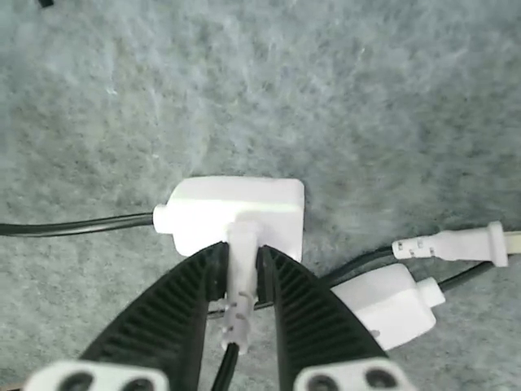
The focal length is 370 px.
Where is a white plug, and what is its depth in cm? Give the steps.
Pixel: (391, 305)
Endpoints: (376, 270), (411, 339)
Span in the image = √((411 − 376)² + (339 − 270)²) = 77 px
True span ≈ 3.1 cm
Depth = focal length × true span ÷ span in the image = 370 × 3.1 ÷ 77 = 14.9 cm
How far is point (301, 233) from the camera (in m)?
0.13
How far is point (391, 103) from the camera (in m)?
0.12
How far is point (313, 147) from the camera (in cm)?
13.0
